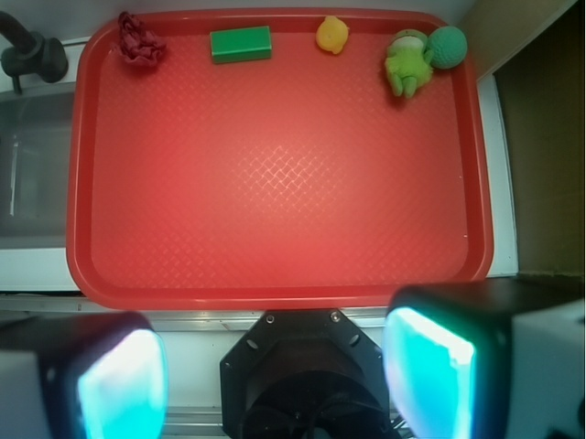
### Of the green rectangular block located at (x=242, y=43) or the crumpled dark crimson paper ball, which would a left-moving sweep hit last?
the crumpled dark crimson paper ball

### Put a dot at the midpoint of the crumpled dark crimson paper ball and the green rectangular block located at (x=242, y=43): is the green rectangular block located at (x=242, y=43) to the dot's left or right?
right

